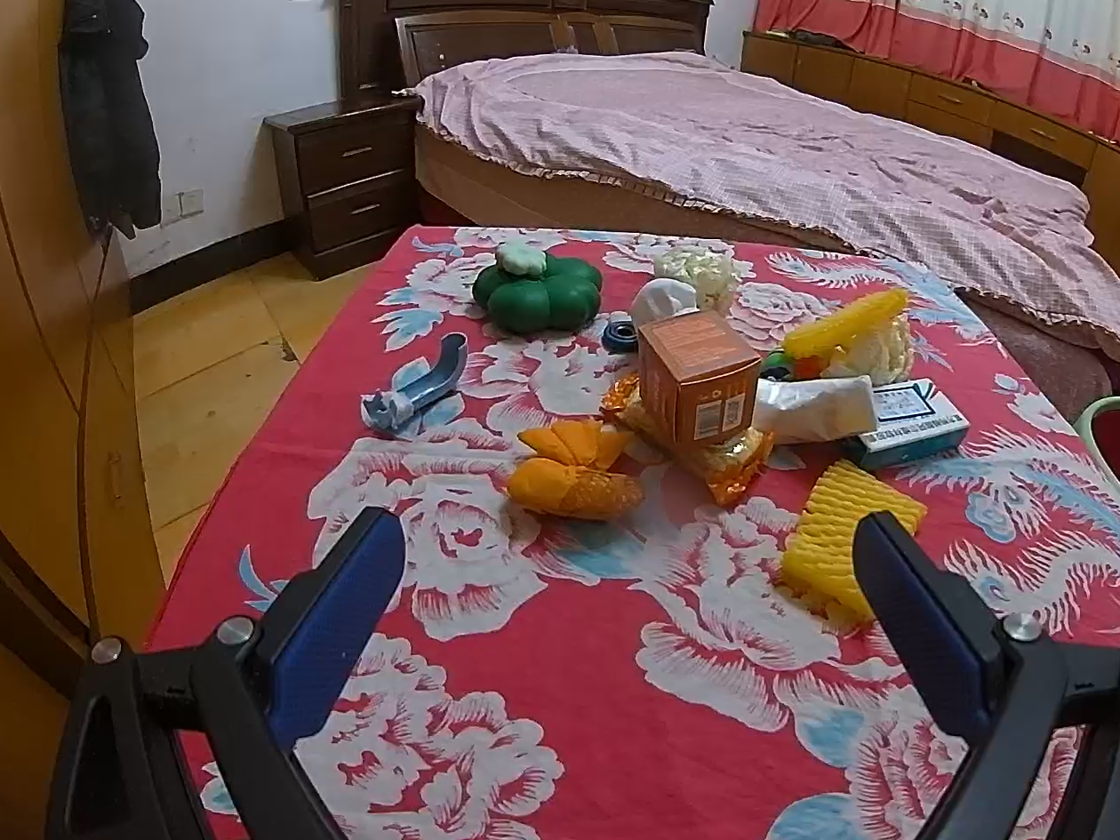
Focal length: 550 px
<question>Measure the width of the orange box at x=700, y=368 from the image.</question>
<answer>5.8 centimeters</answer>
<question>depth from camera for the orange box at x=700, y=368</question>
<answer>24.4 centimeters</answer>
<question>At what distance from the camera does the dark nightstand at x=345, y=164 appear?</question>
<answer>142.2 centimeters</answer>
